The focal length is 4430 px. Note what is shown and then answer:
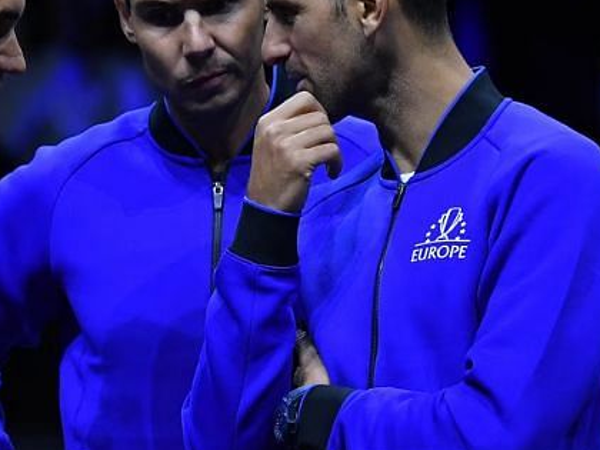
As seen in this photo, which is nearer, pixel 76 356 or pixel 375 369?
pixel 375 369

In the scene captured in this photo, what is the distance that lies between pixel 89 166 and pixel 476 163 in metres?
1.61

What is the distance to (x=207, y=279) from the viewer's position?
7023 millimetres

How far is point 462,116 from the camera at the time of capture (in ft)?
19.5

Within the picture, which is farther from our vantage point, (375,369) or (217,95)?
(217,95)

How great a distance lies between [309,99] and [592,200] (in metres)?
0.55

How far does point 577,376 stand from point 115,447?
163 cm

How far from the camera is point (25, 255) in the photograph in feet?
24.0

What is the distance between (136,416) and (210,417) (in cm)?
100

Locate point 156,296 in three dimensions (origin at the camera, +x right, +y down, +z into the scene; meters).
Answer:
(-0.23, 0.11, 7.02)

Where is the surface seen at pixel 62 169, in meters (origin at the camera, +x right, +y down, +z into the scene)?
(-0.40, -0.09, 7.36)

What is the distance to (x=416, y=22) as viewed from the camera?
604cm

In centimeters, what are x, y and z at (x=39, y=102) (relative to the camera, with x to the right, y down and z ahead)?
(-97, -46, 1656)

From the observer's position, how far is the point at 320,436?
5.73 metres

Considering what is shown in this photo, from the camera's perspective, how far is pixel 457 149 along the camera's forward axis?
591 cm

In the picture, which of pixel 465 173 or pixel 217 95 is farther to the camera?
pixel 217 95

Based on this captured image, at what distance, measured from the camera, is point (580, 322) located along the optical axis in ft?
18.2

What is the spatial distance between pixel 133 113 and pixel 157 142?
0.74 feet

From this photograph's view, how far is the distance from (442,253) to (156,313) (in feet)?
4.33

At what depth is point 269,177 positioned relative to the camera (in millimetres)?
5899

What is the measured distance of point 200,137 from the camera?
719 centimetres
